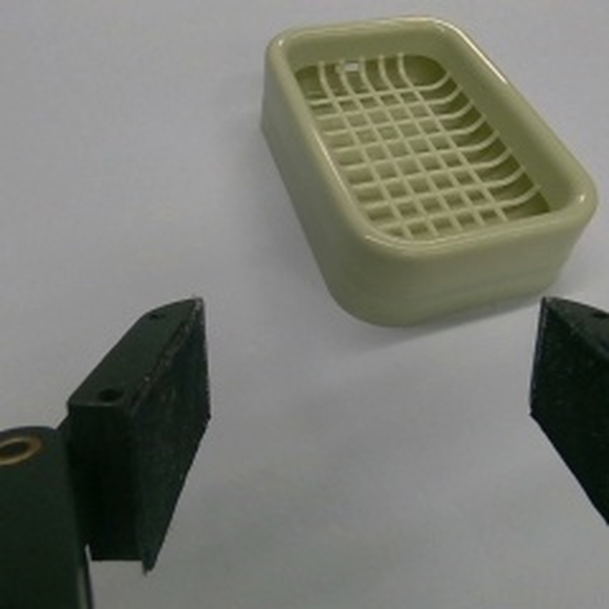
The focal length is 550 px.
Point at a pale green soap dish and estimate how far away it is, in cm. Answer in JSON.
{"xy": [440, 183], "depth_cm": 19.8}
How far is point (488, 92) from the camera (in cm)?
20.4
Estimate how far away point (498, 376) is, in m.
0.168
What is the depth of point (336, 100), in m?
0.216
